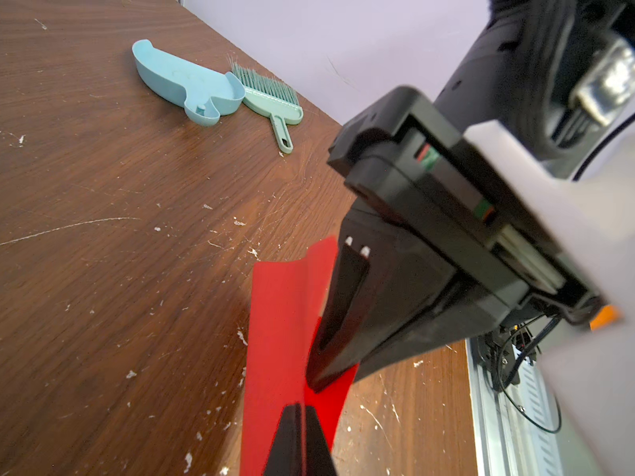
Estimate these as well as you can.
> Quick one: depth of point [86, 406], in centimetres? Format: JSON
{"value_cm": 14.1}
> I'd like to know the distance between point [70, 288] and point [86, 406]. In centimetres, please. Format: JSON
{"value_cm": 7.7}
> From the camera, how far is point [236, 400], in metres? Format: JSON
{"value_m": 0.183}
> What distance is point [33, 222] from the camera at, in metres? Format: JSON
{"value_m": 0.183}
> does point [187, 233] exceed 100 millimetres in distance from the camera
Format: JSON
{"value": true}
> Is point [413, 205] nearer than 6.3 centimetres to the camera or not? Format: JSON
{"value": false}
